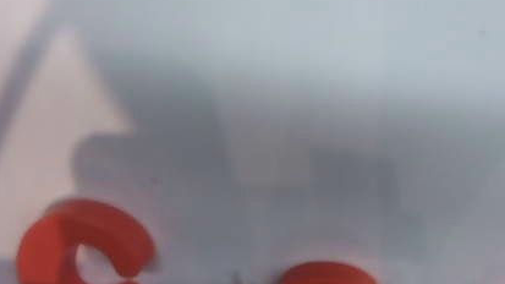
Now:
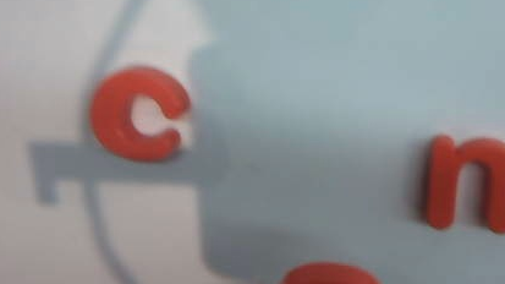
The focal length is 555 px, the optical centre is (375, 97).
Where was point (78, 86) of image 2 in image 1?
[4, 229]
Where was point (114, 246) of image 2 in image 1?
out of view
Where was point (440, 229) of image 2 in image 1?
out of view
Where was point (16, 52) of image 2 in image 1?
out of view
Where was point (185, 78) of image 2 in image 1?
[146, 222]
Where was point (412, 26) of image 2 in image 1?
[463, 157]
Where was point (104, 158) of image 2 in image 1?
out of view
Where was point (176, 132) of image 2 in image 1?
out of view
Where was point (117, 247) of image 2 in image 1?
out of view
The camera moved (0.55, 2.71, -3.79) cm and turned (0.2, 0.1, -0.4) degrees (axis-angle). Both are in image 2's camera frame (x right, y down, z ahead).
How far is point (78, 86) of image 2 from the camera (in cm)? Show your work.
Same point in image 1: (4, 229)
Lens distortion: small
Without the rotation = (4, 229) rotated by (-0.2, -0.1, 0.4) degrees = (1, 229)
Shift in y = 229 - 86 = 143 px
Pixels from centre = 229 - 97 = 132 px
Depth = (focal length * move down - pixels from centre * move ahead) / shift = (555 * 2.71 - 132 * (-3.79)) / 143 = (1504.05 - (-500.28)) / 143 = 2004.33 / 143 = 14.0 cm
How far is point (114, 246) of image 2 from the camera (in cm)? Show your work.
Same point in image 1: out of view, so can't triangulate
Depth by eye: about 15.4 cm
